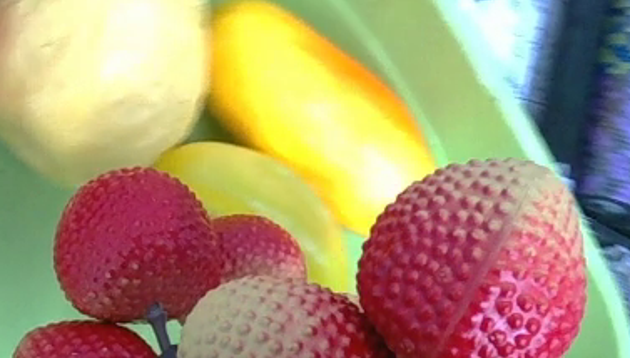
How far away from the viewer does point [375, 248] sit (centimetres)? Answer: 11.5
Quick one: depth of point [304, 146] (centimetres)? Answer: 27.0
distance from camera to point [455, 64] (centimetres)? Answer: 28.3
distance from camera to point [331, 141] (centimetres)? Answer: 27.0
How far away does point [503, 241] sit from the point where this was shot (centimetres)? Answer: 10.6
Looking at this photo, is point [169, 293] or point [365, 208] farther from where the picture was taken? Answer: point [365, 208]
